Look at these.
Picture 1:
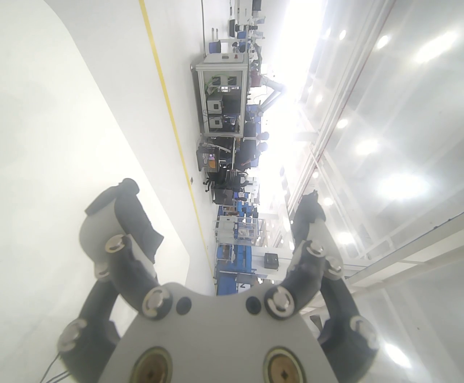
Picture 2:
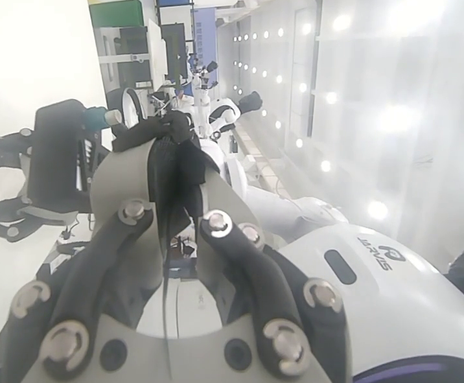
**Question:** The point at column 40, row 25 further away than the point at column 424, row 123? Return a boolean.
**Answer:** false

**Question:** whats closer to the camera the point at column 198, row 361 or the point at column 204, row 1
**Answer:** the point at column 198, row 361

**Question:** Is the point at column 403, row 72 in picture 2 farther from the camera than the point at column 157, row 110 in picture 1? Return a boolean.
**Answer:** true

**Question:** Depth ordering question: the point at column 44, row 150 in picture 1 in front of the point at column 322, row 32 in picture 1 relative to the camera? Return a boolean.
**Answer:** true

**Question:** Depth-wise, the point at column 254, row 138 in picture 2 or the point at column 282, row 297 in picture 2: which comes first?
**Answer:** the point at column 282, row 297 in picture 2

